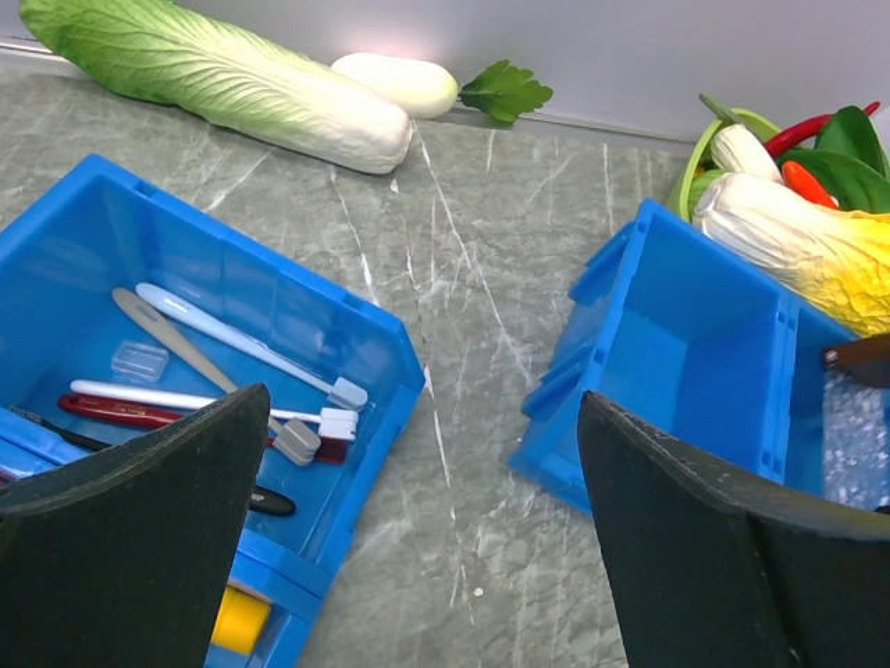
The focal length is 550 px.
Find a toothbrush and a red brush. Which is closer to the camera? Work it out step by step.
Toothbrush: pixel (344, 393), depth ≈ 39.1 cm
Red brush: pixel (116, 411), depth ≈ 34.7 cm
Depths: 34.7 < 39.1
Closer: red brush
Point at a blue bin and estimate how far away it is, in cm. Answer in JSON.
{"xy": [103, 230], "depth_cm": 33.5}
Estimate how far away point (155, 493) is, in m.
0.092
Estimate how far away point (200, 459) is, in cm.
10.9
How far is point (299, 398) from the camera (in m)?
0.398
